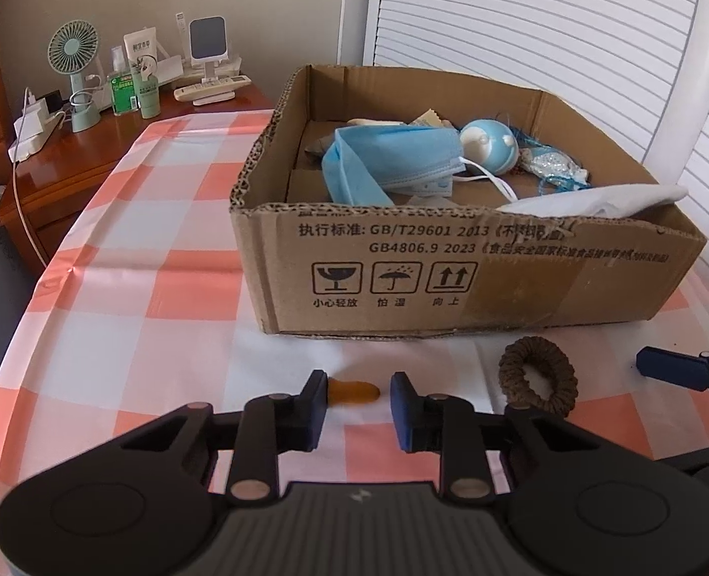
Prompt: Camera-to-spot at pixel (313, 132) range, in cm? Reply in plain English.
Response: Seen from the camera, the spot at pixel (313, 132) lies at a depth of 32 cm.

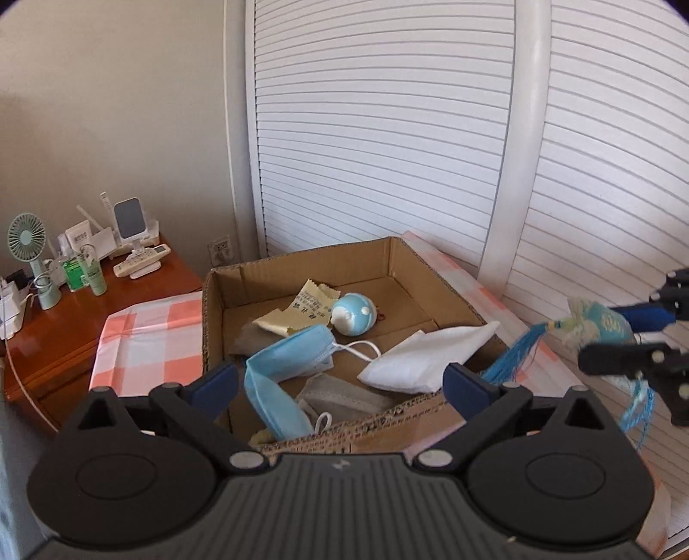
Prompt: Camera-to-spot at pixel (603, 189) range, in cm? Reply in plain English.
Response: Seen from the camera, the spot at pixel (603, 189) lies at a depth of 29 cm.

